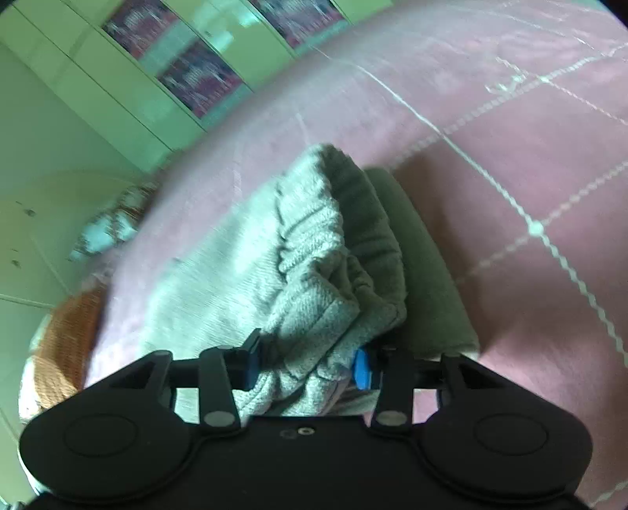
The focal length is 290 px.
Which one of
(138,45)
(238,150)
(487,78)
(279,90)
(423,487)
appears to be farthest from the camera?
(138,45)

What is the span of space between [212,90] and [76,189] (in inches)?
40.76

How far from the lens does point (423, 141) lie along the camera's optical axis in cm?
27.1

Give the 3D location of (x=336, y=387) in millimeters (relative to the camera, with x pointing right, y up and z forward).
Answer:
(13, -55, 129)

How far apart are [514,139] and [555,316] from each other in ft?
0.558

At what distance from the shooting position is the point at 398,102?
1.164 ft

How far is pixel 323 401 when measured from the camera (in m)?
0.127

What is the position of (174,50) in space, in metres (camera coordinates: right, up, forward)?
(-0.837, 1.352, 1.300)

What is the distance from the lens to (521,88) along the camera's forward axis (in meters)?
0.219

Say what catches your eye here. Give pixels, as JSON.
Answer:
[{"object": "pants", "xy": [298, 275]}]

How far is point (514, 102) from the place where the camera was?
215 mm

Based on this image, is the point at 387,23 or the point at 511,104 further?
the point at 387,23

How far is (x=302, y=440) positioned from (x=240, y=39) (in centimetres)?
197.1

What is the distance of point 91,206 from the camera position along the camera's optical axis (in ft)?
4.224

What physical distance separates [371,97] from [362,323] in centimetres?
42.4

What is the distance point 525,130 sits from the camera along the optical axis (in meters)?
0.190

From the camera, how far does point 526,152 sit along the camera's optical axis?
0.180 meters
